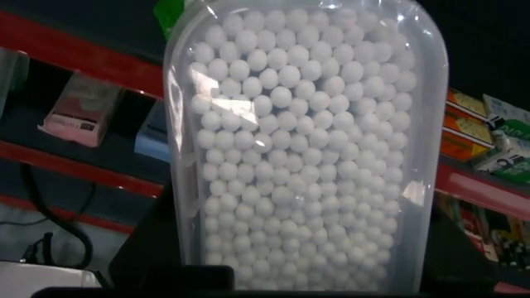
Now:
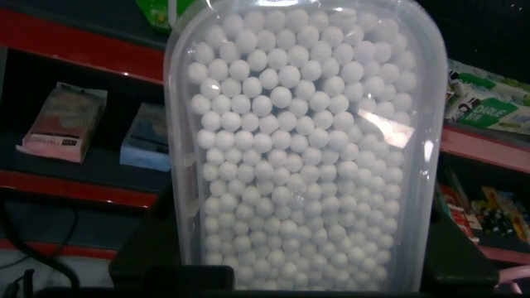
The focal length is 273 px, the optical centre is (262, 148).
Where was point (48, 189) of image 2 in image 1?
[65, 169]
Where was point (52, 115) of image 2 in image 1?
[73, 96]
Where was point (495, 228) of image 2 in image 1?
[513, 263]
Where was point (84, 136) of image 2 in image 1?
[102, 121]
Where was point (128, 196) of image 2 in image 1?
[140, 185]
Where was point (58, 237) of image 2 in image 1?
[76, 205]
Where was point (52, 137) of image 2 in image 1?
[72, 120]
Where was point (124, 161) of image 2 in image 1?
[138, 149]
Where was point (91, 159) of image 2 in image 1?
[107, 145]
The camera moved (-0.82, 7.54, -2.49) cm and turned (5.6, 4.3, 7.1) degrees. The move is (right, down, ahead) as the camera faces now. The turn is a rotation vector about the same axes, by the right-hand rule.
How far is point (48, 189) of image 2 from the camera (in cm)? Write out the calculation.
Match in image 1: (65, 169)
Lens distortion: small
Corrected for the turn = (65, 169) rotated by (-5.6, -4.3, -7.1) degrees = (34, 226)
Disparity in y = 226 - 189 = 37 px
Pixels from centre = 226 - 148 = 78 px
Depth = (focal length · move down - pixels from centre · move ahead) / disparity = (273 · 7.54 - 78 · (-2.49)) / 37 = (2058.42 - (-194.22)) / 37 = 2252.64 / 37 = 60.9 cm
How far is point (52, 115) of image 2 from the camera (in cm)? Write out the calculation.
Match in image 1: (73, 96)
Lens distortion: small
Corrected for the turn = (73, 96) rotated by (-5.6, -4.3, -7.1) degrees = (39, 147)
Disparity in y = 147 - 115 = 32 px
Pixels from centre = 147 - 148 = -1 px
Depth = (focal length · move down - pixels from centre · move ahead) / disparity = (273 · 7.54 - (-1) · (-2.49)) / 32 = (2058.42 - 2.49) / 32 = 2055.93 / 32 = 64.2 cm
